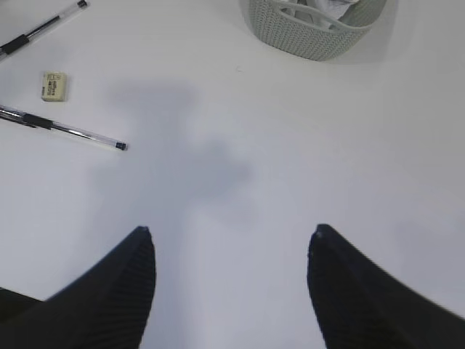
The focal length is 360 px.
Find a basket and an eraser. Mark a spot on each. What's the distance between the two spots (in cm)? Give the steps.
Basket: at (304, 39), depth ~ 41.5 cm
Eraser: at (54, 86), depth ~ 40.5 cm
Gap across the image ~ 28.9 cm
Depth gap = 41.5 - 40.5 = 1.0 cm
Straight-line distance = sqrt(gap across the image**2 + depth gap**2) = sqrt(28.9**2 + 1.0**2) = 28.9 cm
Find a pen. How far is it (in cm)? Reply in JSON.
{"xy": [13, 115], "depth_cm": 39.5}
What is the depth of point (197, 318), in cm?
36.7
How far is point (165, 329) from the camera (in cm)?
36.1
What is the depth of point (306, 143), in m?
0.433
